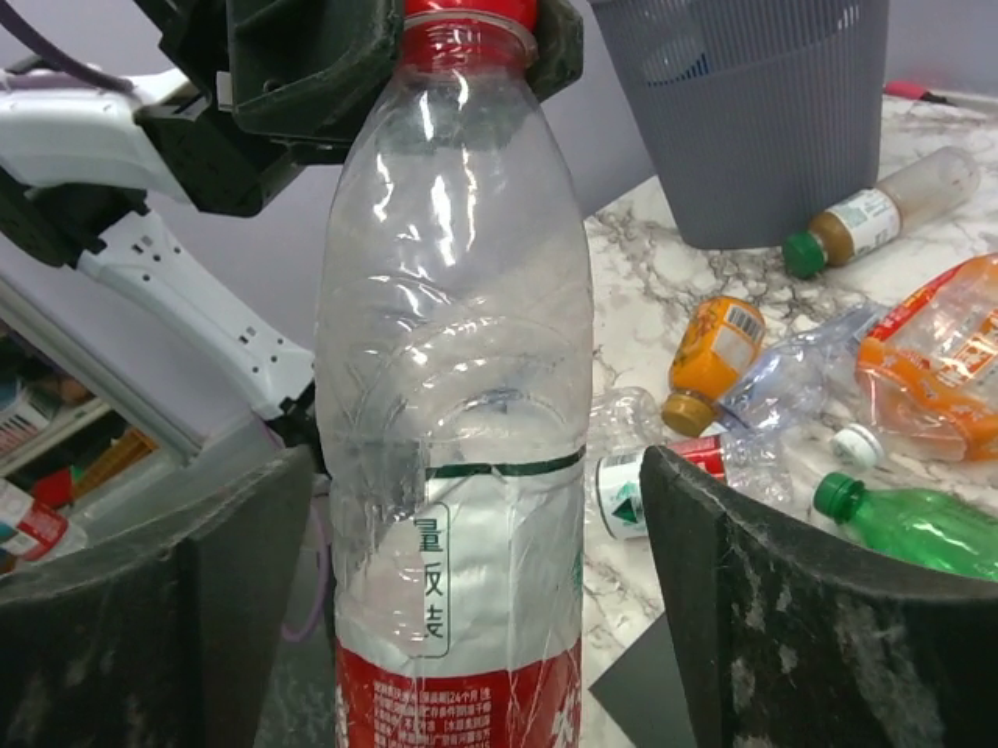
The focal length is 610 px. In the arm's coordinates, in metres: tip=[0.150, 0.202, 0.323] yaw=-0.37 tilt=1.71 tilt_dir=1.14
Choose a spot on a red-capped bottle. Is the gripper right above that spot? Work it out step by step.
Red-capped bottle: pixel (456, 335)
Going straight down, the gripper lands at: (479, 458)
Offset right in the picture: about 0.017 m, ignoring height (the point only appears left of the landing spot because of the viewpoint)
Offset up in the picture: about -0.011 m, ignoring height (the point only appears above the landing spot because of the viewpoint)
Picture right, in the arm's axes = (cos(yaw), sin(yaw)) = (cos(-0.37), sin(-0.37)) = (0.932, -0.362)
Picture up, in the arm's axes = (-sin(yaw), cos(yaw)) = (0.362, 0.932)
Move = offset right * picture right + offset up * picture up = 0.017 * (0.932, -0.362) + (-0.011) * (0.362, 0.932) = (0.012, -0.016) m
Target = tip + move = (0.150, 0.202) + (0.012, -0.016) = (0.162, 0.186) m
Distance to move = sqrt(0.012^2 + (-0.016)^2) = 0.02000 m
Lined up (within 0.02 m)? 0.02000 >= 0.02, so no
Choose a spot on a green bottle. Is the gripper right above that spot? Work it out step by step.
Green bottle: pixel (920, 525)
Going straight down, the gripper lands at: (479, 458)
Offset right in the picture: about 0.148 m
Offset up in the picture: about 0.106 m, ignoring height (the point only appears below the landing spot because of the viewpoint)
Picture right, in the arm's axes = (cos(yaw), sin(yaw)) = (cos(-0.37), sin(-0.37)) = (0.932, -0.362)
Picture up, in the arm's axes = (-sin(yaw), cos(yaw)) = (0.362, 0.932)
Move = offset right * picture right + offset up * picture up = 0.148 * (0.932, -0.362) + 0.106 * (0.362, 0.932) = (0.176, 0.045) m
Target = tip + move = (0.150, 0.202) + (0.176, 0.045) = (0.326, 0.247) m
Distance to move = sqrt(0.176^2 + 0.045^2) = 0.182 m
Lined up (within 0.02 m)? 0.182 >= 0.02, so no
